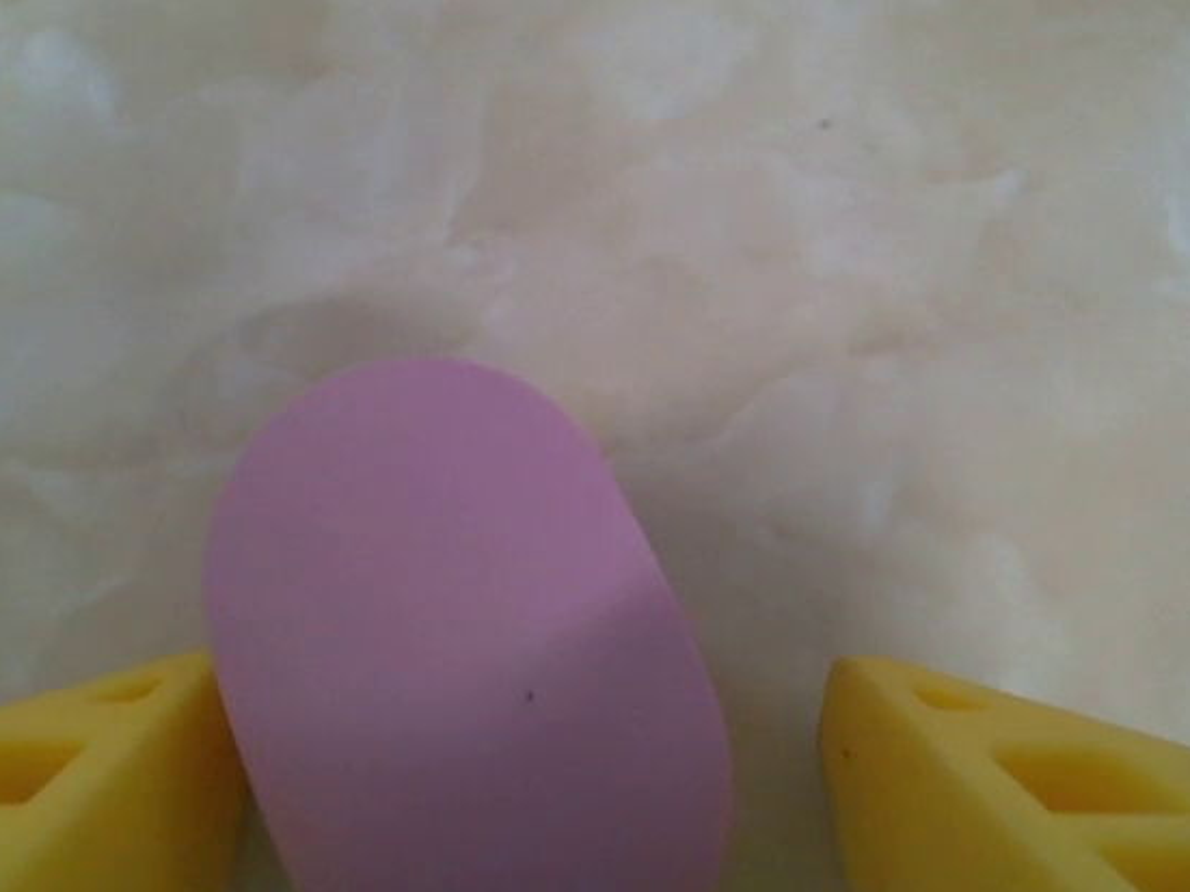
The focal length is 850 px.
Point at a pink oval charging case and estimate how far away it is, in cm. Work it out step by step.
Pixel: (471, 703)
Edge pixels: (210, 627), (687, 627)
Span in the image = 687 − 210 = 477 px
True span ≈ 4.2 cm
Distance = focal length × true span ÷ span in the image = 850 × 4.2 ÷ 477 = 7.5 cm
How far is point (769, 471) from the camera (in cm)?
10.3
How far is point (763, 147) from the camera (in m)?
0.115
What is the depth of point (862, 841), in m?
0.082
